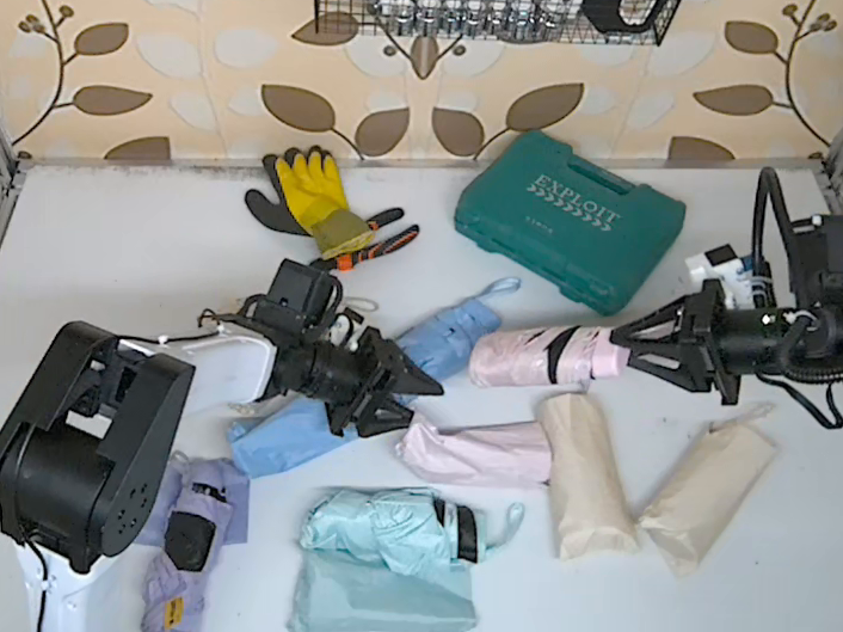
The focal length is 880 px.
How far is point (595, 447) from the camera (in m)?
0.922
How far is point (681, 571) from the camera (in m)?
0.870
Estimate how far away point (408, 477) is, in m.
0.936
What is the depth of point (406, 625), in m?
0.831
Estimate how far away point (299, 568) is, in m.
0.869
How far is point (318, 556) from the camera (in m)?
0.864
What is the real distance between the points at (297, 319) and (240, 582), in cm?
28.3
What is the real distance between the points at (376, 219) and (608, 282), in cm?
30.5
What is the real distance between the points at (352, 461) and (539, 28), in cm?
49.8
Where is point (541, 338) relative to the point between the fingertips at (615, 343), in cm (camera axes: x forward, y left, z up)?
3.8, 6.2, 0.1
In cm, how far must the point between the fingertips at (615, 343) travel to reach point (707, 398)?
9.4
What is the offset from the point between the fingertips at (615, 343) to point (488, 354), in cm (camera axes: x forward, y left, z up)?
5.4, 11.2, -1.6
